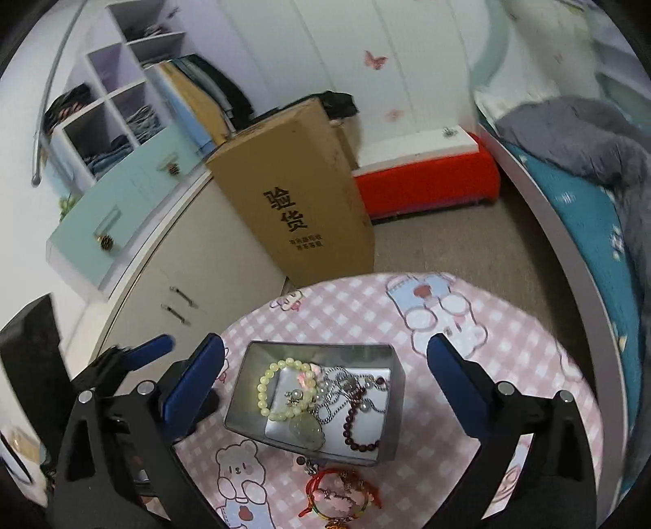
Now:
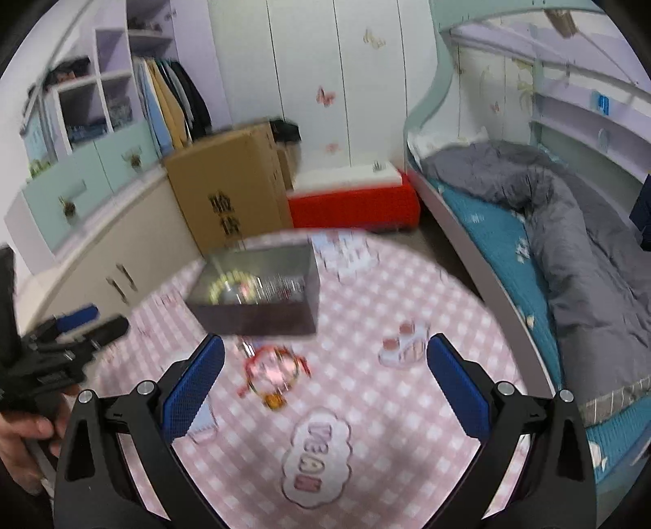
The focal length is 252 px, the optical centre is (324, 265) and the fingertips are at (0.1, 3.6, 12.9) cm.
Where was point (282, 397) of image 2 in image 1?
[345, 524]
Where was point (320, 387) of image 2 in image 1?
[390, 519]
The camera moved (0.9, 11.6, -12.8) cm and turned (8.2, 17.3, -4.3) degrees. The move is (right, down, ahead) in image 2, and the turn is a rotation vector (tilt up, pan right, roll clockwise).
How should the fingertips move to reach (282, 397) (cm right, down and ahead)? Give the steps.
Same point in image 1: (345, 524)
Lens distortion: too large to triangulate
Depth by eye ~ 22.4 cm
Right of the camera ~ -4.2 cm
Down from the camera ~ 13.1 cm
Offset = (right, down, depth) - fingertips = (-4.2, 13.1, 22.4) - (0.1, 3.6, 12.9) = (-4.3, 9.5, 9.5) cm
Between the fingers? no
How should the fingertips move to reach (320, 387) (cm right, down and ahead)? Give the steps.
Same point in image 1: (390, 519)
Lens distortion: too large to triangulate
Depth by eye ~ 22.9 cm
Right of the camera ~ -0.4 cm
Down from the camera ~ 12.1 cm
Offset = (right, down, depth) - fingertips = (-0.4, 12.1, 22.9) - (0.1, 3.6, 12.9) = (-0.5, 8.5, 10.0) cm
Between the fingers? no
